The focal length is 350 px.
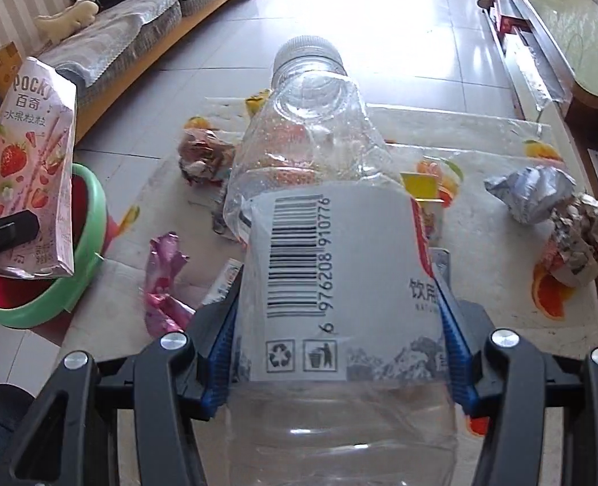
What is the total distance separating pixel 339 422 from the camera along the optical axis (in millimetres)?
70

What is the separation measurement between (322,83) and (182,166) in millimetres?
306

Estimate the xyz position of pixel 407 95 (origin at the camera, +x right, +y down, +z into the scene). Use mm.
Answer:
(394, -534, 1160)

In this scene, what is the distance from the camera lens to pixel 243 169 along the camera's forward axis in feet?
0.349

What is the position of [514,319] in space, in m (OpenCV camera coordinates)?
(0.189, 0.077, 0.269)

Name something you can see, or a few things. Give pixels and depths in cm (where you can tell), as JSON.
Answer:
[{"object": "crumpled wrapper", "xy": [205, 155], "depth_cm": 38.6}, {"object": "pink wrapper", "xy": [165, 281], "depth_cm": 29.3}, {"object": "tabletop", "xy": [518, 286], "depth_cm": 28.5}, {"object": "empty clear plastic bottle", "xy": [331, 259]}]

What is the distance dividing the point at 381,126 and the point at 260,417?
419 mm

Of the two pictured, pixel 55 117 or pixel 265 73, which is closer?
pixel 55 117

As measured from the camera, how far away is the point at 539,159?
0.359 metres

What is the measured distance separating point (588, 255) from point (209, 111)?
1.721ft

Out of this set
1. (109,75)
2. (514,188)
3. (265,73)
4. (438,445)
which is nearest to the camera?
(438,445)

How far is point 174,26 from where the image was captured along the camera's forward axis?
4.447 ft

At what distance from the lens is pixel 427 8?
162.3 centimetres

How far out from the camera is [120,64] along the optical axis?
3.685ft

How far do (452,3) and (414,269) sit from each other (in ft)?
7.676

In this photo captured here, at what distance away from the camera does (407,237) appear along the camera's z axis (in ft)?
0.282

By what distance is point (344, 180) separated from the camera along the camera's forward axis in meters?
0.093

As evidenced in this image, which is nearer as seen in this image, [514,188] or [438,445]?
[438,445]
